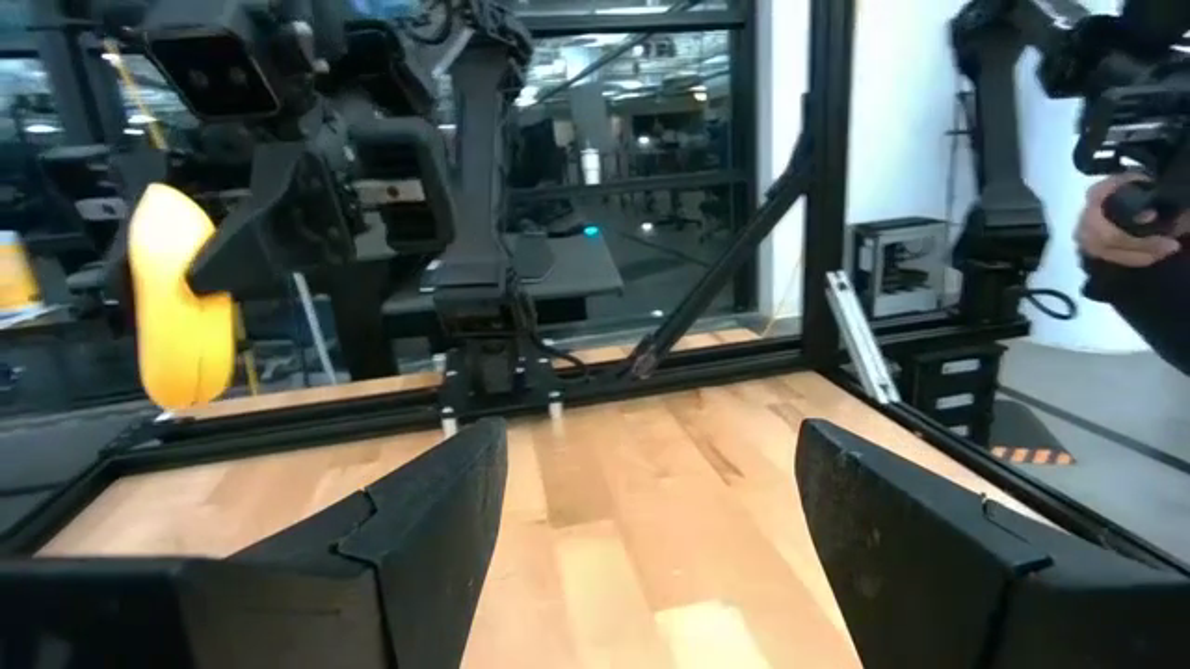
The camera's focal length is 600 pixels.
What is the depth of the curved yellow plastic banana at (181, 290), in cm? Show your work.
Real size ≈ 9.1 cm
Opposite edges: (172, 188), (192, 406)
Size in pixels = √((192 − 172)² + (406 − 188)²) = 219 px
Distance = focal length × real size ÷ size in pixels = 600 × 9.1 ÷ 219 = 24.9 cm
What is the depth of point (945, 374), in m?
0.69
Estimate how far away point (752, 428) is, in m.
0.56
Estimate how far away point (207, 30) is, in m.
0.25
